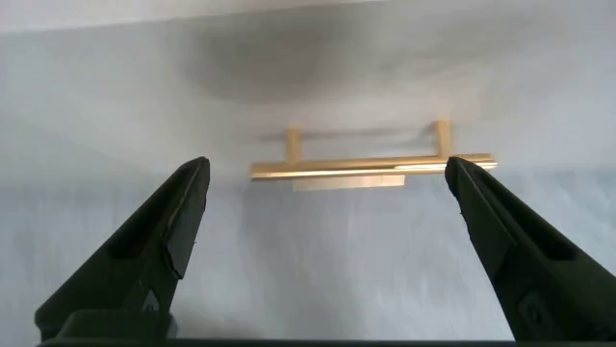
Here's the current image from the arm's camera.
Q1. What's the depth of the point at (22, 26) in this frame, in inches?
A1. Around 6.3 in.

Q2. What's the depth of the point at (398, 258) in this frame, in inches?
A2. Around 18.6 in.

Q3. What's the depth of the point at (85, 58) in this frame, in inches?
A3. Around 7.0 in.

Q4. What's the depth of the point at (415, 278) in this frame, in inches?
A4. Around 18.3 in.

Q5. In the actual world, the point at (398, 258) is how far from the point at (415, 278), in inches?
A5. approx 1.4 in

